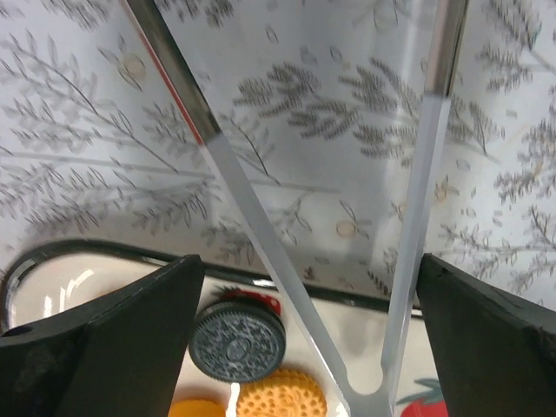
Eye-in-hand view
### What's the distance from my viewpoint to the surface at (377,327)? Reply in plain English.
I'd estimate 185 mm.

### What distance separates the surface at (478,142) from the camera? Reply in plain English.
I'd say 150 mm.

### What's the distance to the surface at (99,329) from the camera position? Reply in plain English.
81 mm, roughly.

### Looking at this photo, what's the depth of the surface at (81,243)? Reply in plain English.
The depth is 161 mm.

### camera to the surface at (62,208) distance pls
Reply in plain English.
Looks like 171 mm.

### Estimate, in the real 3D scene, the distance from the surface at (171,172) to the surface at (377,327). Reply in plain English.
I get 123 mm.

